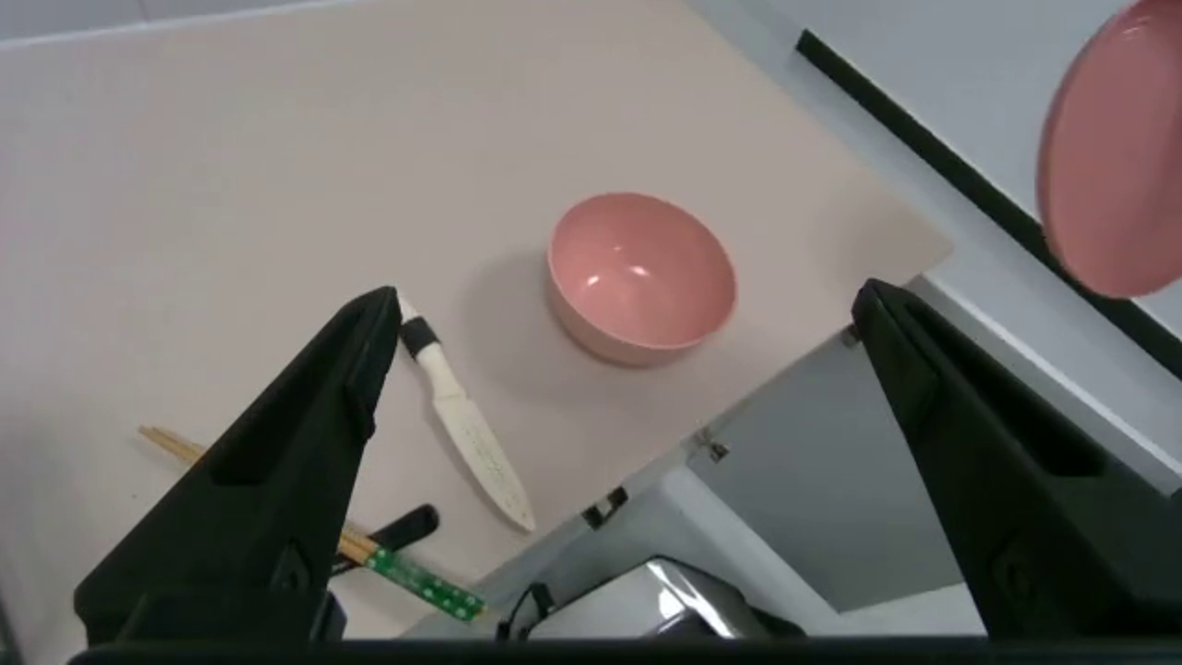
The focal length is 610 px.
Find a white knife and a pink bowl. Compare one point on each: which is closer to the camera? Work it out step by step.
White knife: at (466, 423), depth ≈ 42.5 cm
Pink bowl: at (641, 274), depth ≈ 52.4 cm
Comparison: 42.5 < 52.4
Answer: white knife
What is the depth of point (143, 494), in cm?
36.3
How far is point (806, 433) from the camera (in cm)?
94.3
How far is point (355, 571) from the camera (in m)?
0.363
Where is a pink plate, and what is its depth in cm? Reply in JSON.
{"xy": [1110, 157], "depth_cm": 35.7}
